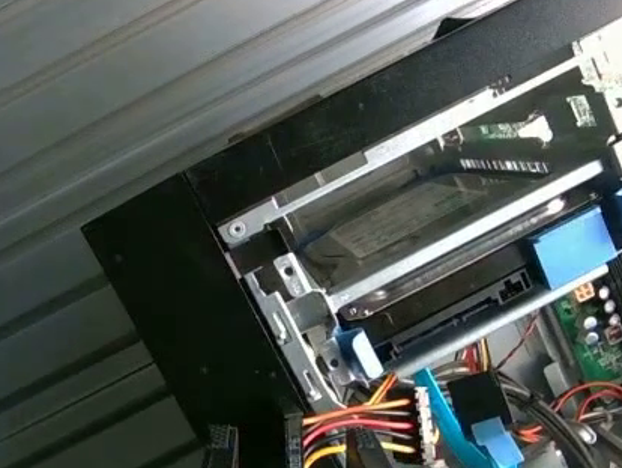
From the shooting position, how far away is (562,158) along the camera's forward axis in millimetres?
242

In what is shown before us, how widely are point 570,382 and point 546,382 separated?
15 millimetres

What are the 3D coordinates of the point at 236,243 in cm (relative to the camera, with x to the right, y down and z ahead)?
(-2.4, 0.3, 18.6)

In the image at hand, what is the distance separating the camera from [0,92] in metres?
0.326

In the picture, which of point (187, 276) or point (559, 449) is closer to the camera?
point (187, 276)

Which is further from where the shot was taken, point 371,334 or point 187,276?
point 371,334

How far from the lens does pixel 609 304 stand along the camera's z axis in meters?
0.370

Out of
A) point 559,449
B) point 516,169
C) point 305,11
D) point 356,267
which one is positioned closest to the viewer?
point 356,267

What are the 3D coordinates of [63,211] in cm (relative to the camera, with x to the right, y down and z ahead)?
(-14.7, -1.3, 34.0)

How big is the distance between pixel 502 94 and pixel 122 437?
0.301 m

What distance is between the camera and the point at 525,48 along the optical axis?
185 mm

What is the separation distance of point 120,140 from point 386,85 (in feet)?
0.687

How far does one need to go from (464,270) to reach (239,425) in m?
0.094

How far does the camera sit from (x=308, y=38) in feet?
1.147

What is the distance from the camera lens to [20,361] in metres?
0.347

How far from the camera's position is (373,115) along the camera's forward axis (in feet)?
0.594

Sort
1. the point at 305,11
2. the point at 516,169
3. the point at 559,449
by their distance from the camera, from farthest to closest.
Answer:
1. the point at 305,11
2. the point at 559,449
3. the point at 516,169

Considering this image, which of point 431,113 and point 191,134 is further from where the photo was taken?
point 191,134

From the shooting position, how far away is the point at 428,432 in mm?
198

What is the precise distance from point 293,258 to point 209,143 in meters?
0.169

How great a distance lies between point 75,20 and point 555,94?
255mm

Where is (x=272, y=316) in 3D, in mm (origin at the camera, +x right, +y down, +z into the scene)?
(-13, 26, 191)

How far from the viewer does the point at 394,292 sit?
0.217 meters
